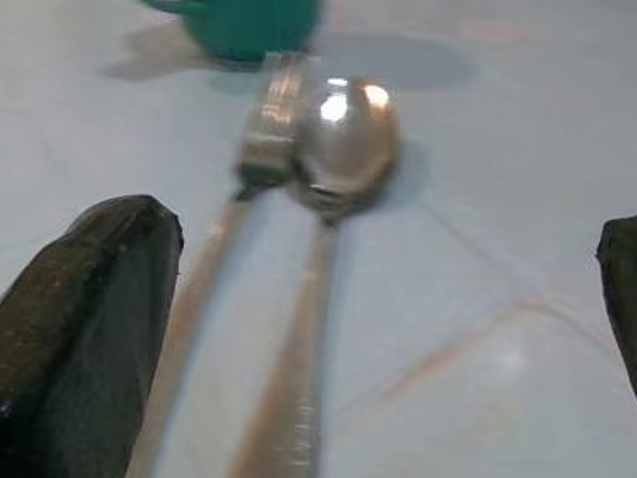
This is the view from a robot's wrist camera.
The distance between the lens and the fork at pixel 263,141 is 23.8 cm.
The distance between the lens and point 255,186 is 23.5 cm.
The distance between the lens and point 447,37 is 38.9 cm.
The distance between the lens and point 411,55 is 35.9 cm.
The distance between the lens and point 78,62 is 33.1 cm.
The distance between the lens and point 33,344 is 6.3 cm.
